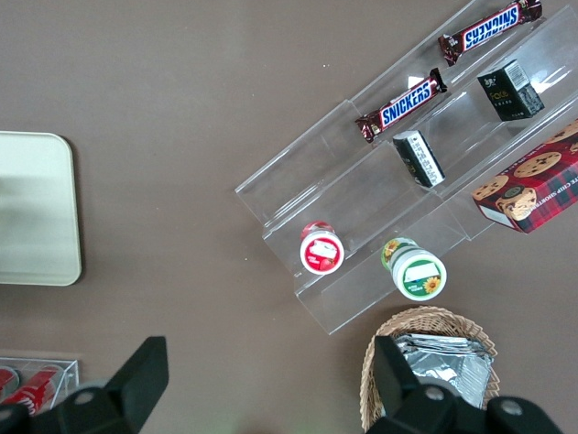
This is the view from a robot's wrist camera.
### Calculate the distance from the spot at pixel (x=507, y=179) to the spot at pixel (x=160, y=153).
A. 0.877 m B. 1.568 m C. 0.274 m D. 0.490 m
D

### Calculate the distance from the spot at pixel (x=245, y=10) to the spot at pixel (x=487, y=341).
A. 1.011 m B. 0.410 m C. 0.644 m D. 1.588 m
C

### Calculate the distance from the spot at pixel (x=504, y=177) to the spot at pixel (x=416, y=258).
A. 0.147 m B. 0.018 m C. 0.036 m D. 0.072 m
A

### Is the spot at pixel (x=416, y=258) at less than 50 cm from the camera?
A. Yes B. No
A

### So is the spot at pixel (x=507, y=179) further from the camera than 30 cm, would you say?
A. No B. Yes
B

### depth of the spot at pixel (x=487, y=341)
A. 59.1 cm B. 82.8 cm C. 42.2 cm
A

